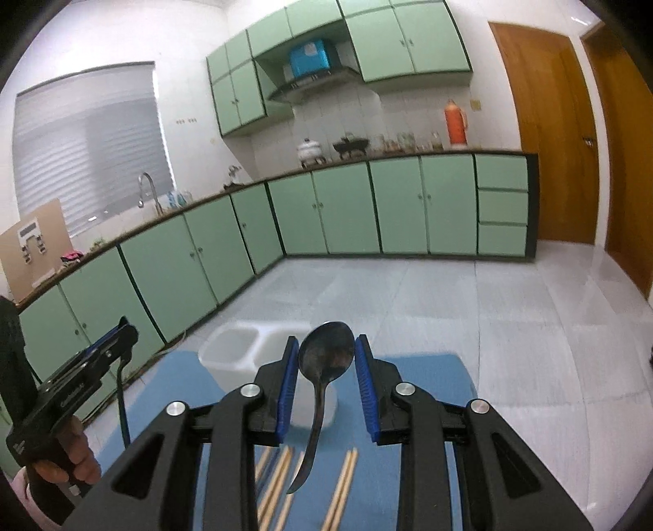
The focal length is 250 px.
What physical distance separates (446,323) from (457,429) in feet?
3.884

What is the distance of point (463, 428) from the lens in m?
0.060

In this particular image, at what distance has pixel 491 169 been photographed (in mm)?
1203

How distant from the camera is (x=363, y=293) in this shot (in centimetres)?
151.5

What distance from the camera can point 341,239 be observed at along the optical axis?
198.5 cm

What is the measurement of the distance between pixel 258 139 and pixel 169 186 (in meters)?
1.206

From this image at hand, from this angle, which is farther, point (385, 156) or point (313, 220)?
point (313, 220)

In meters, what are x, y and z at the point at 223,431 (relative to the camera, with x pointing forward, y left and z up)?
(0.056, 0.029, -0.043)

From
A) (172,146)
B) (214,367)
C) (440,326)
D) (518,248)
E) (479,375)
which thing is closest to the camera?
(214,367)

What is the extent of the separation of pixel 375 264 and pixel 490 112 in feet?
5.346

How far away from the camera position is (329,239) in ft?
6.705

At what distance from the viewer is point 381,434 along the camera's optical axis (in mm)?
64

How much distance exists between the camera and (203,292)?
1541 millimetres

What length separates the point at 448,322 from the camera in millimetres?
1097

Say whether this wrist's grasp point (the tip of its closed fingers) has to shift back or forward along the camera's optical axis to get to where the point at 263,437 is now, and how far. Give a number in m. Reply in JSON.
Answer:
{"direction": "back", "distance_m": 0.067}

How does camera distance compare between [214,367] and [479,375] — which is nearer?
[214,367]

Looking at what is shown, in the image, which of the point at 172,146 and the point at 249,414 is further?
the point at 172,146

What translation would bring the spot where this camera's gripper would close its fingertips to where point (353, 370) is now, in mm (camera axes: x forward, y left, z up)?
(229, -40, -101)

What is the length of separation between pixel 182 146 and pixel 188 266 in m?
1.219

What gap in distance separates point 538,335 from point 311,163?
2041mm

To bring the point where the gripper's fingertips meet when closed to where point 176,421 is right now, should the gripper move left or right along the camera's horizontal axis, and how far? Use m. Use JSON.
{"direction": "left", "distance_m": 0.046}

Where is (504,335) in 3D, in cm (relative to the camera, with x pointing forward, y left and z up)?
(90.9, -81.0, -26.0)

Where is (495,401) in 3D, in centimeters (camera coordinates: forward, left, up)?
(65.8, -59.8, -43.4)

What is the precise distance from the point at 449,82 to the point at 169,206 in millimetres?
2435

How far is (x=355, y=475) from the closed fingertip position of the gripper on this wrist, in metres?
0.197

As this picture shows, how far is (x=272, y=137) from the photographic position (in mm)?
2357

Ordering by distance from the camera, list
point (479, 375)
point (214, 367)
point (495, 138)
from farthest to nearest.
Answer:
1. point (495, 138)
2. point (479, 375)
3. point (214, 367)
